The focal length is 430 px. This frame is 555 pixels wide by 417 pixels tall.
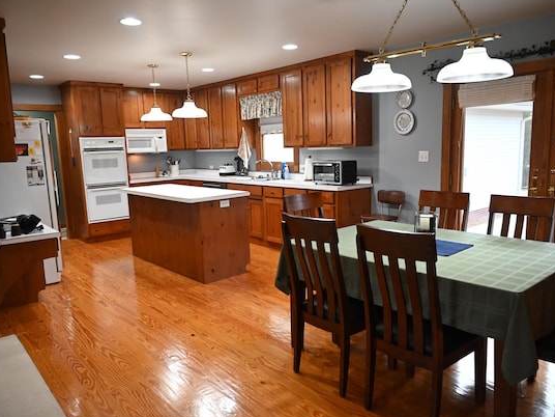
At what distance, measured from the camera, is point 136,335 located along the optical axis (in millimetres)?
3252

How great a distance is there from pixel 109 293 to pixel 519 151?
420cm

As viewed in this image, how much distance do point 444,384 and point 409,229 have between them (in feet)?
3.40

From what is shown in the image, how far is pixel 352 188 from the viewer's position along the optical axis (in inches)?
200

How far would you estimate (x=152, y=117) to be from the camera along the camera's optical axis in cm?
503

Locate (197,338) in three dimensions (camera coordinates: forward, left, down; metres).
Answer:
(3.17, 0.59, 0.96)

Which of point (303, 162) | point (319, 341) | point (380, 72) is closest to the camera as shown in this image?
point (380, 72)

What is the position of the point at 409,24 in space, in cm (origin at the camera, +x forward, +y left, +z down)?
(385, -119, -166)

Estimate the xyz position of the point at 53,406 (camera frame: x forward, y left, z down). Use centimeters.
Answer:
(241, 126, 111)

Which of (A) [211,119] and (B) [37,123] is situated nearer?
(B) [37,123]

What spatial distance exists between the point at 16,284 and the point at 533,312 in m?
4.15

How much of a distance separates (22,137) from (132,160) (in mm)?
3054

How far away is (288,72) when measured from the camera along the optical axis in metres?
5.72

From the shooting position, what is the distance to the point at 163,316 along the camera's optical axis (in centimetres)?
360

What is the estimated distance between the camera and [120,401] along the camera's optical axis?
7.87 feet

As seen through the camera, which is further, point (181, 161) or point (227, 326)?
point (181, 161)

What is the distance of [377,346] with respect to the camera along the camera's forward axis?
2157mm

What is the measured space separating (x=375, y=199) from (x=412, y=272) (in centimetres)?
348

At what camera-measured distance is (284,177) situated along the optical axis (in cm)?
625

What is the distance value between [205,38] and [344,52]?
1.66m

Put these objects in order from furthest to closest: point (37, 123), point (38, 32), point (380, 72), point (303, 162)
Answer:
point (303, 162)
point (37, 123)
point (38, 32)
point (380, 72)

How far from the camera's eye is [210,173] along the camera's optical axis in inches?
306
